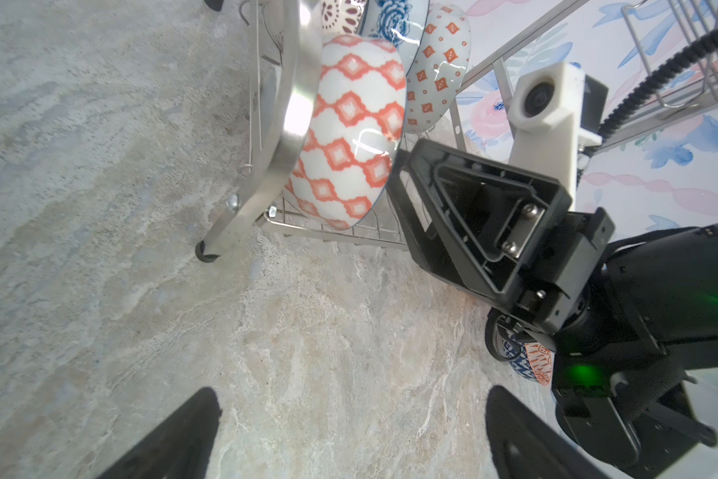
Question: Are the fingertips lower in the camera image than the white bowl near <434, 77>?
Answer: yes

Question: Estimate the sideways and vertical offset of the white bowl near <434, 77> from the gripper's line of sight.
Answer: 0.076 metres to the right, 0.098 metres up

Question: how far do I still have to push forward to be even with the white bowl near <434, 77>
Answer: ~0.232 metres

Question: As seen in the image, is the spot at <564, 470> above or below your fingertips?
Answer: below

